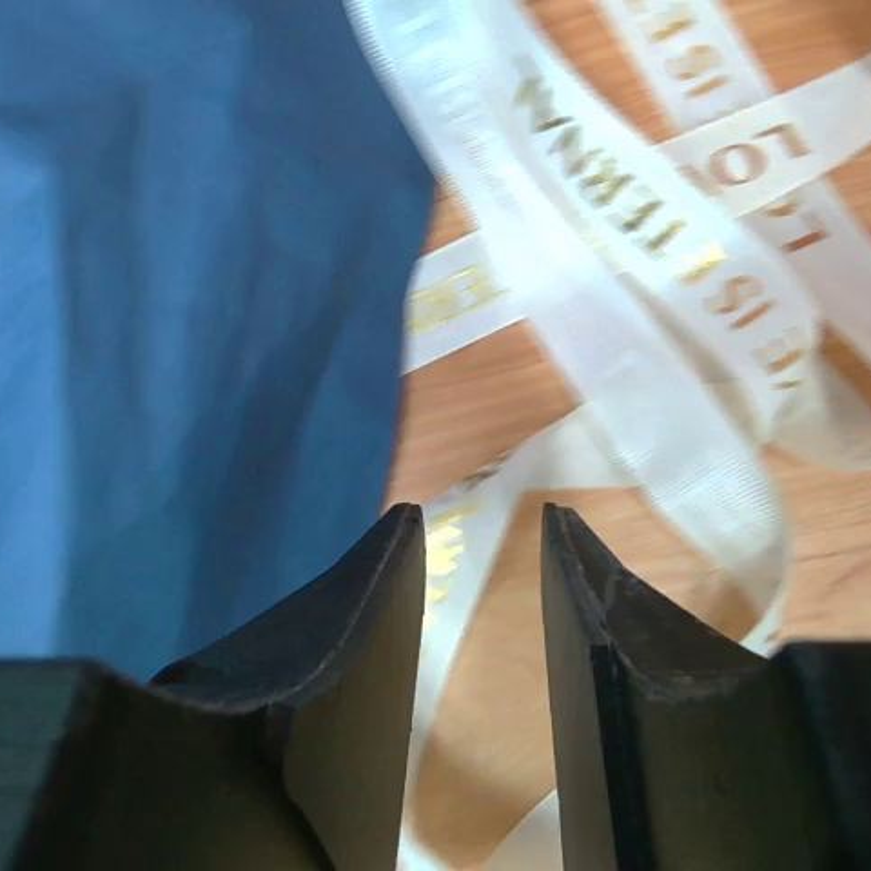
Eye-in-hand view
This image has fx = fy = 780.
If the blue paper at pixel (77, 200) were slid sideways to the farther side edge of the photo, which edge would it reach, right or left? right
Would tapping the cream woven ribbon at pixel (675, 298) from the left move it closer to the middle of the image? no
